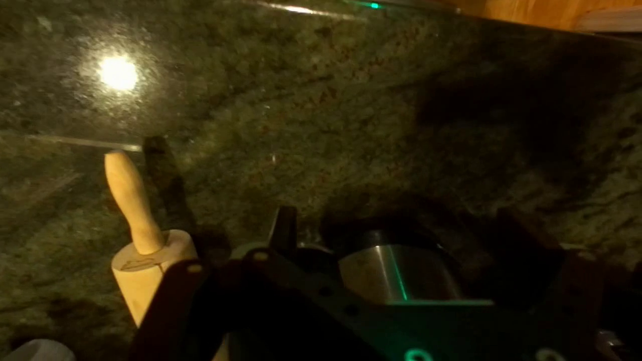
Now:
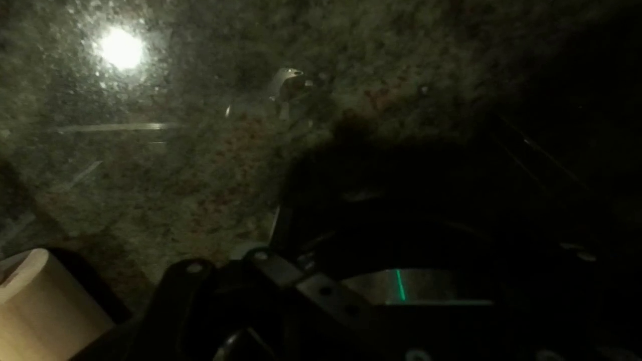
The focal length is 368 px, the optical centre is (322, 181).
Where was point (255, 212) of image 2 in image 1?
[312, 223]
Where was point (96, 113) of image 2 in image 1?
[244, 157]
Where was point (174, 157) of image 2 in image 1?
[277, 186]
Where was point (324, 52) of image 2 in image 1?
[370, 145]
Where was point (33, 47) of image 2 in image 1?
[225, 121]
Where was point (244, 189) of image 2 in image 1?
[310, 209]
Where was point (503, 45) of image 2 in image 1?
[454, 155]
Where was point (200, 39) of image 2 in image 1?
[311, 130]
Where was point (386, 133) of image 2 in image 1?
[393, 188]
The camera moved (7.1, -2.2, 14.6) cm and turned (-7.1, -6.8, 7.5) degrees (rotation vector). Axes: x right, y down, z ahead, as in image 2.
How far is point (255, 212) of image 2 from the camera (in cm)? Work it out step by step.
Same point in image 1: (312, 223)
Lens distortion: small
Without the rotation = (312, 223) rotated by (7.1, 6.8, -7.5) degrees = (358, 175)
Disparity in x = 358 - 255 = 103 px
Pixels from centre = 358 - 322 = 36 px
Depth = (focal length * move right - pixels from centre * move ahead) / disparity = (368 * 7.1 - 36 * 14.6) / 103 = (2612.8 - 525.6) / 103 = 2087.2 / 103 = 20.3 cm
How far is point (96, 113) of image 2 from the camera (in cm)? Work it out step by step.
Same point in image 1: (244, 157)
Lens distortion: small
Without the rotation = (244, 157) rotated by (7.1, 6.8, -7.5) degrees = (282, 119)
Disparity in x = 282 - 96 = 186 px
Pixels from centre = 282 - 322 = -40 px
Depth = (focal length * move right - pixels from centre * move ahead) / disparity = (368 * 7.1 - (-40) * 14.6) / 186 = (2612.8 - (-584)) / 186 = 3196.8 / 186 = 17.2 cm
